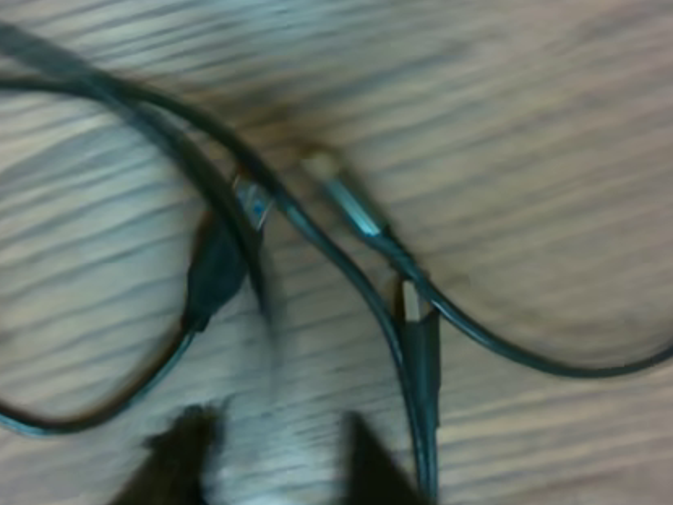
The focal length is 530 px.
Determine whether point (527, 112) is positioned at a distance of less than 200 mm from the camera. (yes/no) yes
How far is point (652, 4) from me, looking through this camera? 151 mm
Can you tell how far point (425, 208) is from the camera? 160 mm
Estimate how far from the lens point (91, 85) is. 135 mm
